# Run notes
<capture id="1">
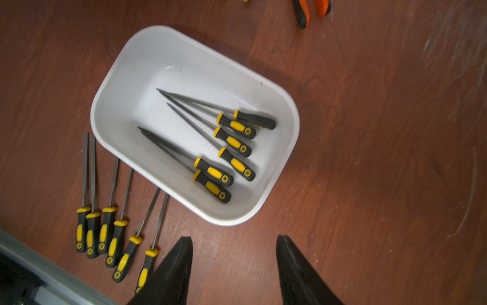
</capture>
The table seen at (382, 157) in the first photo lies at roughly 24 cm from the camera.
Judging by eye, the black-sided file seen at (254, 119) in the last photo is 24 cm from the camera.
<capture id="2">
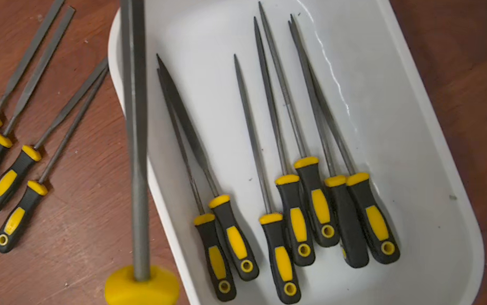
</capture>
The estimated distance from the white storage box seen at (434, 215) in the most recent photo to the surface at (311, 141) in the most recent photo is 9 cm.
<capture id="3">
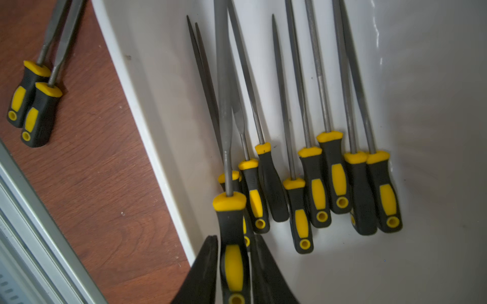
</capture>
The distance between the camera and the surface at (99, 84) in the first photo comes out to 29 cm.
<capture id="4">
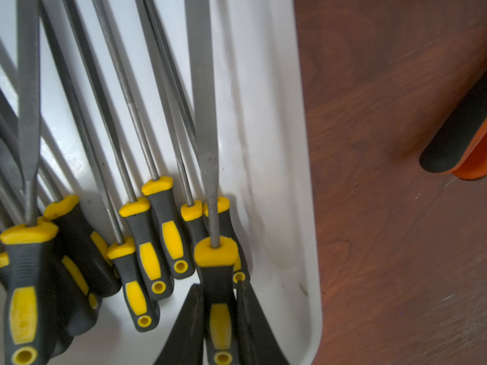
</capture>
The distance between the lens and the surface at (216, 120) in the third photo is 14 cm.
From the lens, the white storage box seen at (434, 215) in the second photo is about 26 cm away.
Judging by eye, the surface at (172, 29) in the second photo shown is 28 cm from the camera.
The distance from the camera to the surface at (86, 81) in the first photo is 29 cm.
